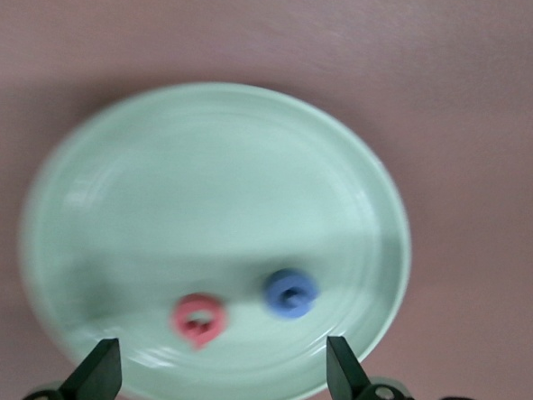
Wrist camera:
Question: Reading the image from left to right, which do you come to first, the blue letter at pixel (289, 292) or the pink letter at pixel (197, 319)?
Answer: The pink letter

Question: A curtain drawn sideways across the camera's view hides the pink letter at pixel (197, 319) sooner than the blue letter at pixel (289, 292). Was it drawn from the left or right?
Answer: Left

